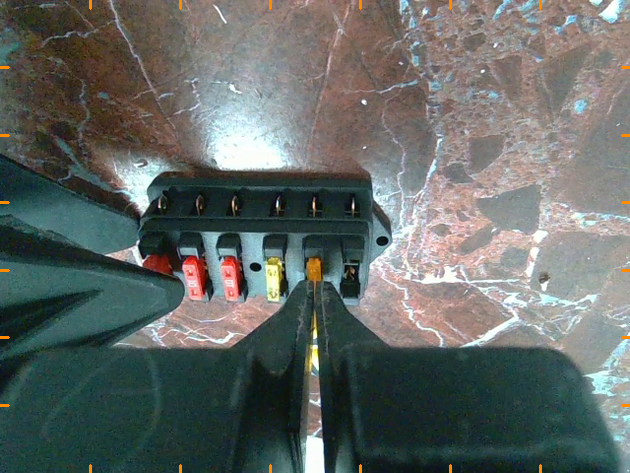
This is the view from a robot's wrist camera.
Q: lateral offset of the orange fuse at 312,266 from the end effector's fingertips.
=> Right: 0.4 centimeters
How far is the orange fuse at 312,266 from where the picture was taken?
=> 14.4 centimeters
